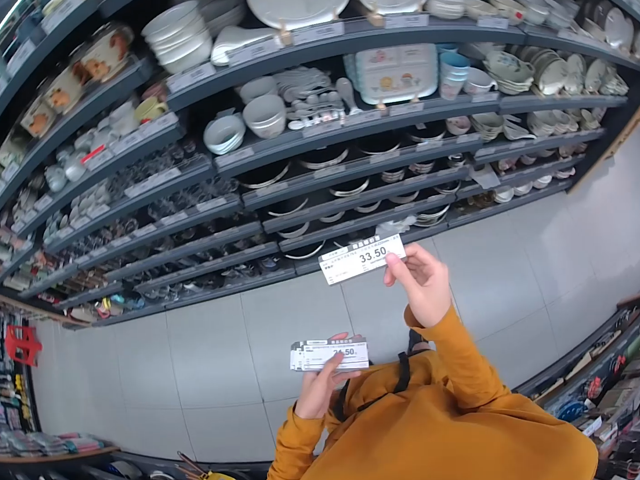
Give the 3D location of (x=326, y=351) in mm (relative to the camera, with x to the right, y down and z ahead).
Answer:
(10, 172, 408)

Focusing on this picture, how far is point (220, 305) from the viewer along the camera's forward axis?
5.313 ft

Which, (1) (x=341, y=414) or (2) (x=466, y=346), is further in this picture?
(1) (x=341, y=414)

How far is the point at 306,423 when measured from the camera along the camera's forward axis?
34.8 centimetres

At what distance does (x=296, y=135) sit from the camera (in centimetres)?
68.8

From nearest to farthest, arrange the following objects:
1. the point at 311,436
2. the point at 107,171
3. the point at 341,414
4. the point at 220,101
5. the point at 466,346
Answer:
the point at 466,346, the point at 311,436, the point at 341,414, the point at 107,171, the point at 220,101

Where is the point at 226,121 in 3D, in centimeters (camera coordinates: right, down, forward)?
(-26.7, -33.5, 70.6)

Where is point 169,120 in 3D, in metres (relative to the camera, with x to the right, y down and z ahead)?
(-0.337, -0.266, 0.514)

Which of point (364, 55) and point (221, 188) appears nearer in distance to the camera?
point (364, 55)

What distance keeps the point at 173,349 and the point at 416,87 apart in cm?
194.6

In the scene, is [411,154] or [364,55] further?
[411,154]

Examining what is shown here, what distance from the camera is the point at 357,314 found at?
152.5 centimetres

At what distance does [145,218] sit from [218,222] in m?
0.310

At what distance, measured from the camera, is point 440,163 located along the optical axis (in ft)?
3.391

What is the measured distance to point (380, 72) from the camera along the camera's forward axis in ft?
2.097

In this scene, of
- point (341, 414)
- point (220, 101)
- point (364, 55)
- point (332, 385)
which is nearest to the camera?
point (332, 385)

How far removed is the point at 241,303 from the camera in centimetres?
160.9

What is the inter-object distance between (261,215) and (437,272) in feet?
2.712

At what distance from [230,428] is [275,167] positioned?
1438 millimetres

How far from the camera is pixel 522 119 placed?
0.993 m

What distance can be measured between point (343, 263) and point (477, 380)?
26.0 centimetres

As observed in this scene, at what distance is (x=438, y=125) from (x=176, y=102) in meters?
0.833

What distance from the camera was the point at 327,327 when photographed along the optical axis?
4.954 ft
